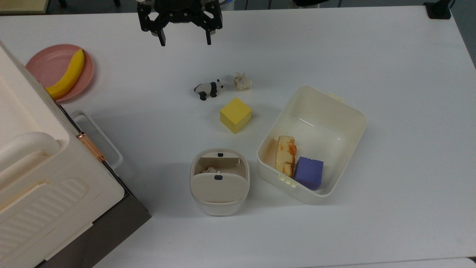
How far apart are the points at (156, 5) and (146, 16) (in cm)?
3.4
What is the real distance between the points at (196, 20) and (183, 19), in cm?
2.5
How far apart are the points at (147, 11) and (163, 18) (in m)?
0.030
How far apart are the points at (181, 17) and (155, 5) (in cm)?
5.0
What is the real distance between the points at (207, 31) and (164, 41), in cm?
9.5
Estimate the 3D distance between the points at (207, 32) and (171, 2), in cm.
11.2
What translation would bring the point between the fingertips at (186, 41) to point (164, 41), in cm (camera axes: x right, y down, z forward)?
-4.3, 0.2, -0.8
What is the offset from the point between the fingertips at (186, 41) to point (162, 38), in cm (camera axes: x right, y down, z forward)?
-4.4, -0.1, -1.7
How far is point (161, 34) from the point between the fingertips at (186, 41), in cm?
5.2
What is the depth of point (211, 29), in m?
0.626
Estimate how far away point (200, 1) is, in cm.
58.3
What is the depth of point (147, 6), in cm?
58.5
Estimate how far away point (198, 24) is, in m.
0.607
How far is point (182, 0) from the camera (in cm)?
53.8
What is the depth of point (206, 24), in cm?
61.6
